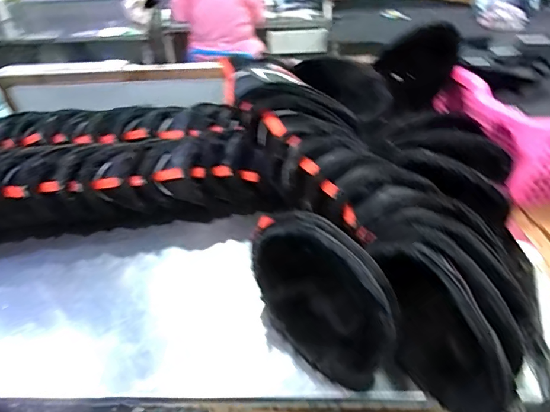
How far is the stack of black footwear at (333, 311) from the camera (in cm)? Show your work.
Edges: (258, 220), (387, 357)
Physical size ≈ 23.1 cm
Apparent size = sqrt((387 - 258)^2 + (357 - 220)^2) = 188 px
Focal length ≈ 430 px
Depth = focal length * physical size / apparent size = 430 * 23.1 / 188 = 52.8 cm
